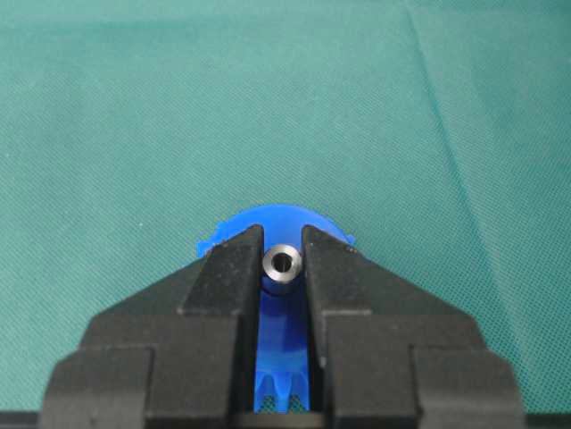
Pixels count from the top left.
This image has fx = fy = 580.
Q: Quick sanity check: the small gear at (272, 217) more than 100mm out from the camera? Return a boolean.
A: True
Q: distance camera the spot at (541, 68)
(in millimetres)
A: 271mm
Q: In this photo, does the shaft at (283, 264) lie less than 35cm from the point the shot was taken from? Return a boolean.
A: True
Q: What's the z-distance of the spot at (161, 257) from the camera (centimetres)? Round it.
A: 22cm
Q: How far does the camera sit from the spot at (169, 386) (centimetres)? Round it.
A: 8cm
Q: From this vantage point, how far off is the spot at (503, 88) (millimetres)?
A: 265mm
